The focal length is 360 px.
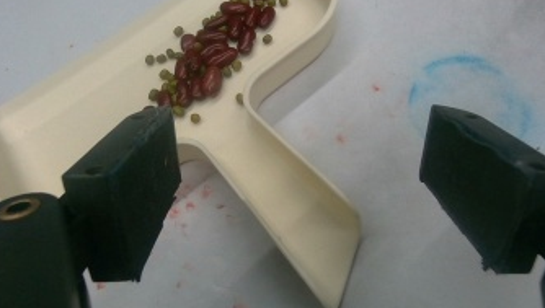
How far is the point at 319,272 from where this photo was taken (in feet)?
0.407

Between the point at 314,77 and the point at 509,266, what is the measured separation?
11.2 centimetres

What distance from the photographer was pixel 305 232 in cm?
13.2

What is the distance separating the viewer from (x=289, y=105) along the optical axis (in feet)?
0.522

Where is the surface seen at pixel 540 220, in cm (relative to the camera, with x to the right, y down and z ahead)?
(5.5, 1.4, 7.0)

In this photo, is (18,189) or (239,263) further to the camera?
(18,189)

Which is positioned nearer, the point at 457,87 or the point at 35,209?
the point at 35,209

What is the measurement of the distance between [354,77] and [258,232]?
0.081m

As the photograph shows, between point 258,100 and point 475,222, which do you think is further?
point 258,100

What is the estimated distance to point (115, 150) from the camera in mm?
81

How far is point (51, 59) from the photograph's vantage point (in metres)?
0.209

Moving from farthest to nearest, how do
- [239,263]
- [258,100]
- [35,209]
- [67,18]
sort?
[67,18]
[258,100]
[239,263]
[35,209]

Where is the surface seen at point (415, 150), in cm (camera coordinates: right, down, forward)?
(5.6, -0.1, 13.7)

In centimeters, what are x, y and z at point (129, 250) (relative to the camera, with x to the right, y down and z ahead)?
(-3.1, 2.1, 7.8)

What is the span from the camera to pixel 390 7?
0.173 m

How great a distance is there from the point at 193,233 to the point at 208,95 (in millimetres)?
65

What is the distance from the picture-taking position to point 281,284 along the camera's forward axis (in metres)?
0.125

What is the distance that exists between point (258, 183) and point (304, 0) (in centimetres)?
10.4

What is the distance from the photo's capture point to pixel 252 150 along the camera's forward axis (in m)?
0.152

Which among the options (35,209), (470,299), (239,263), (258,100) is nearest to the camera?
(35,209)

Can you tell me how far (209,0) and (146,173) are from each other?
5.76 inches

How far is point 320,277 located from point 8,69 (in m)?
0.216

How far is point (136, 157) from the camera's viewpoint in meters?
0.083
